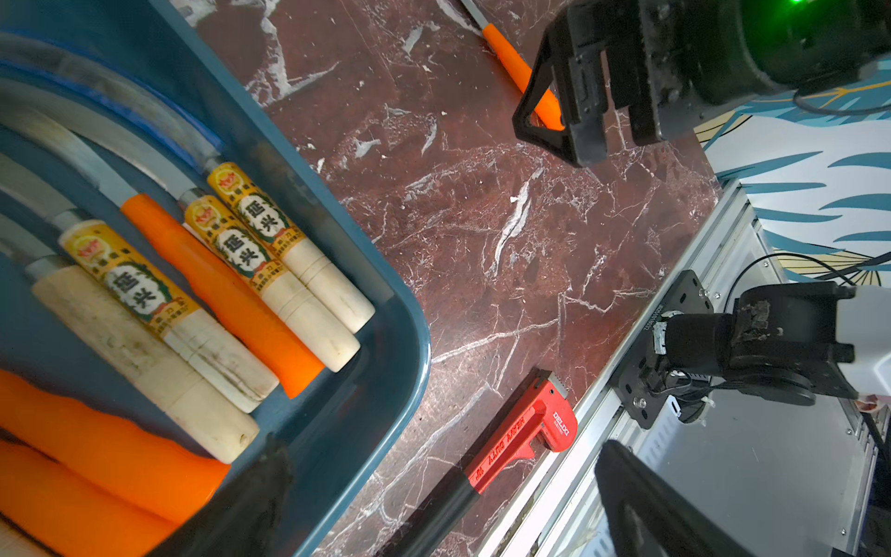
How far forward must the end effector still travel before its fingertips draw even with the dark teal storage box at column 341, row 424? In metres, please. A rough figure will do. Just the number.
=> 0.08
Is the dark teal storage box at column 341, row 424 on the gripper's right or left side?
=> left
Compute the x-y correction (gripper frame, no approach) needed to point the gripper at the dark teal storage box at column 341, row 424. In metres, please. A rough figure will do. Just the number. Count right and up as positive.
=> -0.07, -0.08
